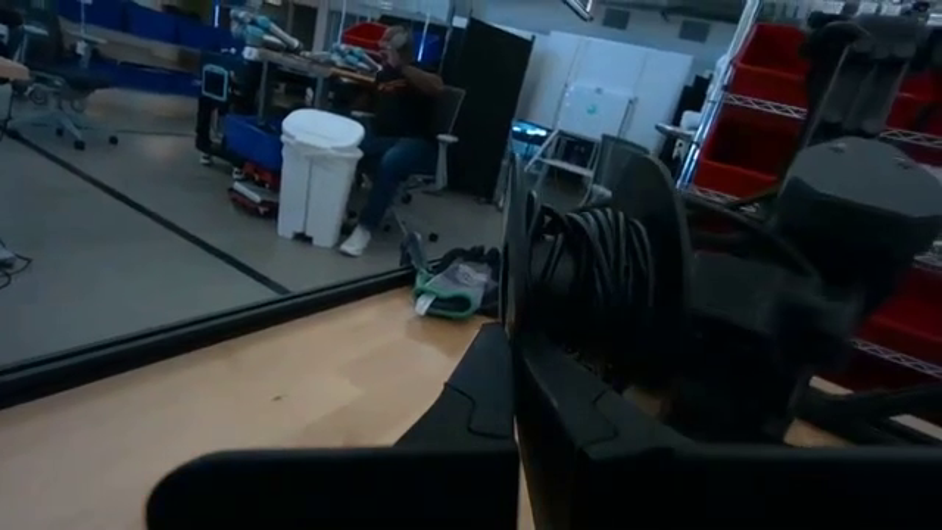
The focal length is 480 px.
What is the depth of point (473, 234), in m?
3.599
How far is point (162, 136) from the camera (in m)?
4.220
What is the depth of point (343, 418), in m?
0.354
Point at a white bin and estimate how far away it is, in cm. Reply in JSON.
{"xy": [321, 134], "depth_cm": 260.4}
